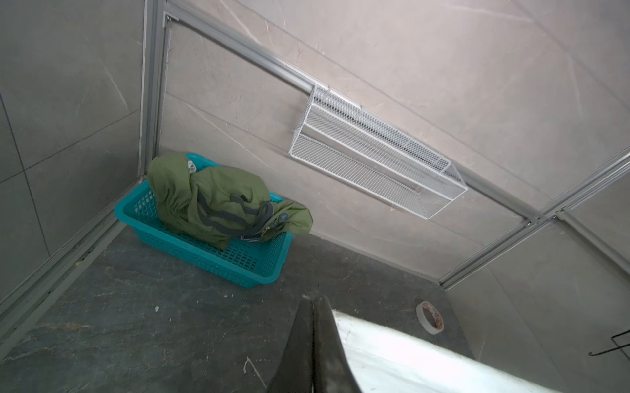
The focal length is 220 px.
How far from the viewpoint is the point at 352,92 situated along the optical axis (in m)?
0.539

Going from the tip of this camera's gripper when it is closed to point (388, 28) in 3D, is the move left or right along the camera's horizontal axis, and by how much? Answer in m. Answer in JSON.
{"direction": "right", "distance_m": 0.158}

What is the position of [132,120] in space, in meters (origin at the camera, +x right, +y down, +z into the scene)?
(-0.437, -0.154, 0.528)

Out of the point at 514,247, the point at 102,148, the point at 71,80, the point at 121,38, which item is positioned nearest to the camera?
the point at 71,80

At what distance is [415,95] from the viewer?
53.7 cm

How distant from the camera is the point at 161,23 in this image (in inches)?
18.03

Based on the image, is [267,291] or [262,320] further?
[267,291]

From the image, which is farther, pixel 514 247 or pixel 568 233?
pixel 514 247

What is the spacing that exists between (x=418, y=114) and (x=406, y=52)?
14.4cm

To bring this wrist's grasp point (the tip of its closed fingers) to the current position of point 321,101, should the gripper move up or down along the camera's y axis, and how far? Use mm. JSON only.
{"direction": "up", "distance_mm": 242}

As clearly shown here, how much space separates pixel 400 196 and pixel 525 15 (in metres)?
0.431

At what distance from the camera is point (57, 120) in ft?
1.149

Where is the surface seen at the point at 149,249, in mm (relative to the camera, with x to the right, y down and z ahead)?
(-374, 128, 499)

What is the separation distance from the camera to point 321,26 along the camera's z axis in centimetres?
46.5

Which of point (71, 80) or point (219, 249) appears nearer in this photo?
point (71, 80)

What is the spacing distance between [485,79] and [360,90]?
0.945 ft

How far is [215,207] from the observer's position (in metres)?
0.591

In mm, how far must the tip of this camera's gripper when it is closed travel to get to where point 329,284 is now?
611

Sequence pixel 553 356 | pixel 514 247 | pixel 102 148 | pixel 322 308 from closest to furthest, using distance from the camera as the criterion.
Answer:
pixel 322 308, pixel 102 148, pixel 553 356, pixel 514 247

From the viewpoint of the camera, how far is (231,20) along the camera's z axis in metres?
0.467

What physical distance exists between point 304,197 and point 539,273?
78.3 cm

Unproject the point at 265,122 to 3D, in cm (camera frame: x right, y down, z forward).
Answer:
(-13.0, -16.5, 58.8)

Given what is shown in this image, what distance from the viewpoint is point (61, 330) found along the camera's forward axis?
35.8 cm

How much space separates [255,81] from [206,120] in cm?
17.5

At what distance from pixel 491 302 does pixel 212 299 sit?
3.067ft

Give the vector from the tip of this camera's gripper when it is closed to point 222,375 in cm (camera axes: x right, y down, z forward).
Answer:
(-17.0, 27.6, 31.6)

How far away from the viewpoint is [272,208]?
620 mm
